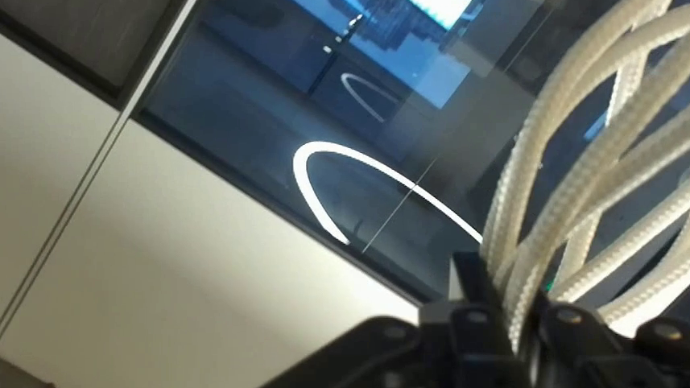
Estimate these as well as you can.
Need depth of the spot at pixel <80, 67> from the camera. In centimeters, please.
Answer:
244.4
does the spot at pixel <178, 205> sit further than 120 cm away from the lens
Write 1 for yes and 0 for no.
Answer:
1
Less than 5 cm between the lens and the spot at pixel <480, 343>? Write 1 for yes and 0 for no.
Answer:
0
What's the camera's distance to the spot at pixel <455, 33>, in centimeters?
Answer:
236.7
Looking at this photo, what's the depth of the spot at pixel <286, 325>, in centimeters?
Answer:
264.7
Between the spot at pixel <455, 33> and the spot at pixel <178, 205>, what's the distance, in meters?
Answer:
1.350
